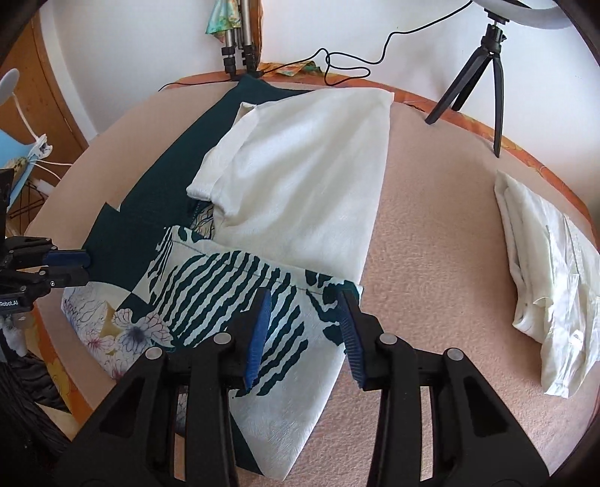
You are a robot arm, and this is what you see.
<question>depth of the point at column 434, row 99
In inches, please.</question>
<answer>12.9 inches.</answer>
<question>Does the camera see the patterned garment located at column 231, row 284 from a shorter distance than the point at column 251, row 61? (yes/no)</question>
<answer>Yes.</answer>
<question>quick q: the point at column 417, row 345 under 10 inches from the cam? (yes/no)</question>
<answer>Yes.</answer>
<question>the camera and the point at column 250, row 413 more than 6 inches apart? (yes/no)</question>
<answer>No.</answer>
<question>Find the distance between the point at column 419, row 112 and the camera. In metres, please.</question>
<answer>0.288 metres.</answer>
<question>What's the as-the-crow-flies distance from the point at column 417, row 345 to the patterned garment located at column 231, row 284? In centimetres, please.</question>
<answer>12.9 centimetres.</answer>
